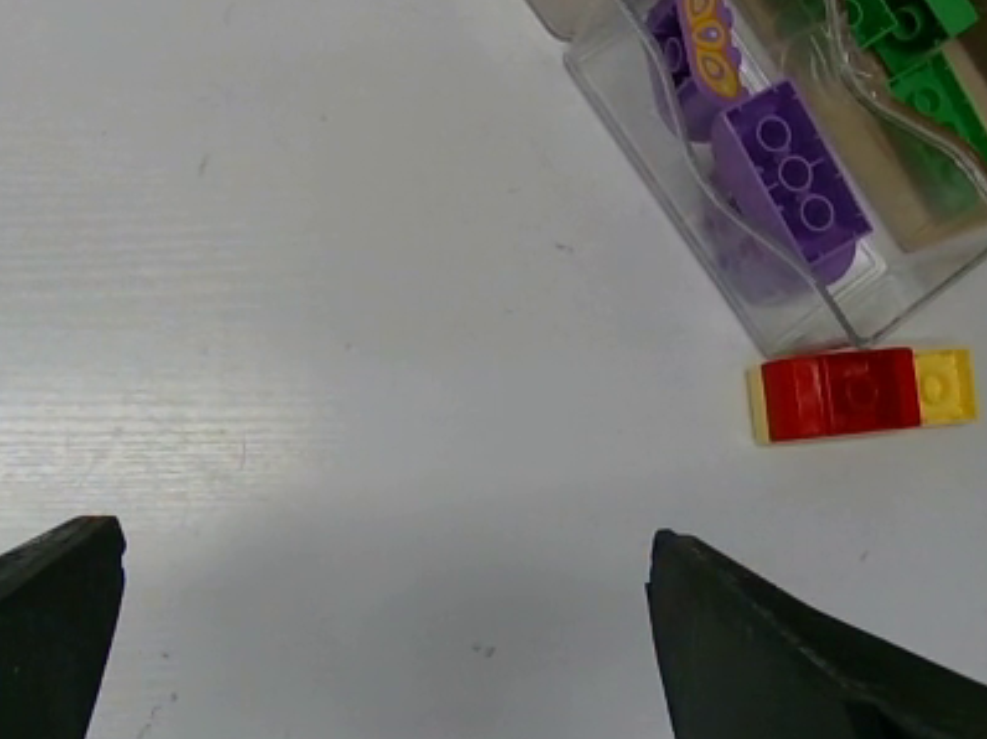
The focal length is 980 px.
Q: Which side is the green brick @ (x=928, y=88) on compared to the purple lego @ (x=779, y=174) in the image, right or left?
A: right
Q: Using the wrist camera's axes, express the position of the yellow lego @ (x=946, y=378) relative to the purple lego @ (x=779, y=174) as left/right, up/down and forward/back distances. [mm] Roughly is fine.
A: right by 91 millimetres; down by 69 millimetres; forward by 57 millimetres
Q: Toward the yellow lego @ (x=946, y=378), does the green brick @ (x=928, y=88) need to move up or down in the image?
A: down
